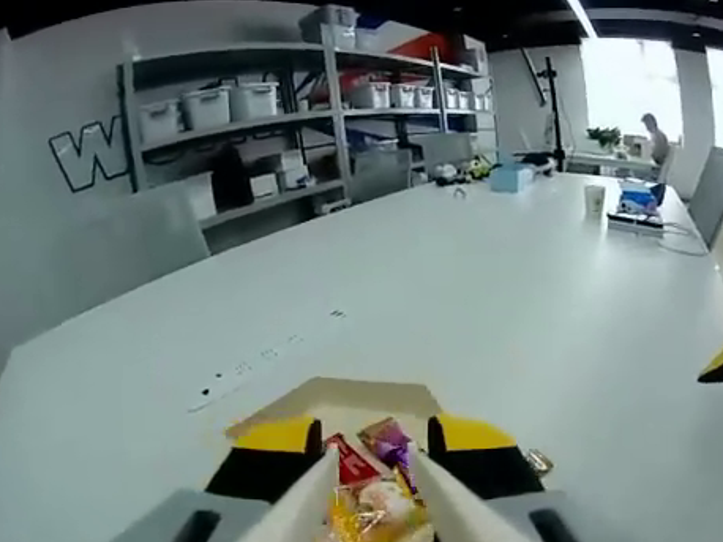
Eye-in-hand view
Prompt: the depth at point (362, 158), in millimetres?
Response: 2301 millimetres, roughly.

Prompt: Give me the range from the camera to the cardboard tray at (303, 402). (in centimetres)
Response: Somewhere near 30.8 centimetres.

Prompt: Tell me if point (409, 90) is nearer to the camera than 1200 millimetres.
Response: no

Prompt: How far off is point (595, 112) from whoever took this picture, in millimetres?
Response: About 3809 millimetres from the camera.

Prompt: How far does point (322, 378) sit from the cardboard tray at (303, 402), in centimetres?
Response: ~3.1 centimetres

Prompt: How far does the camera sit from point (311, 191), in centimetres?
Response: Looks like 231.1 centimetres.

